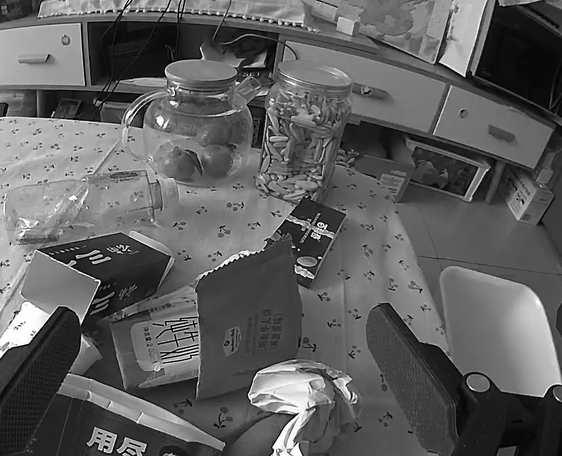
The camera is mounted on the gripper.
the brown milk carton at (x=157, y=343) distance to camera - 8.6 inches
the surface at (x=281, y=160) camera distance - 15.5 inches
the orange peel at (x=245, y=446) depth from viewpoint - 7.6 inches
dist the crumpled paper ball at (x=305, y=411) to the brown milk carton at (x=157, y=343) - 4.3 inches
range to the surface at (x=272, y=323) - 8.5 inches
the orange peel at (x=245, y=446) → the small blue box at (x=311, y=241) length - 8.2 inches
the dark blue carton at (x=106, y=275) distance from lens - 8.0 inches
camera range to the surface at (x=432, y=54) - 36.9 inches
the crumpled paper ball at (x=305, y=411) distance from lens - 7.1 inches
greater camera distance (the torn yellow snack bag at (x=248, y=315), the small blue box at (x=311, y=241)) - the small blue box
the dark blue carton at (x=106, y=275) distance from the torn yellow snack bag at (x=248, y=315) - 3.7 inches
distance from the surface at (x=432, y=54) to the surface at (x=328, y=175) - 32.6 inches
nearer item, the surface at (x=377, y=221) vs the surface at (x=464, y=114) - the surface at (x=377, y=221)
